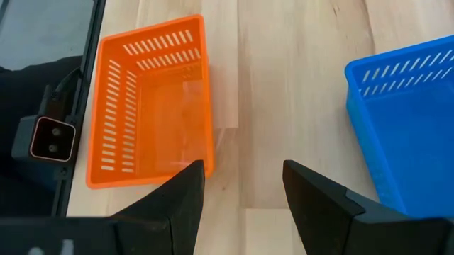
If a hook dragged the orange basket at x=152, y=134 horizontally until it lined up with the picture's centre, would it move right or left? right
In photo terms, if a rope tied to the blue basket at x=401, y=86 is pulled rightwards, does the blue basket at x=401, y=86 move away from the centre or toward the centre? away from the centre
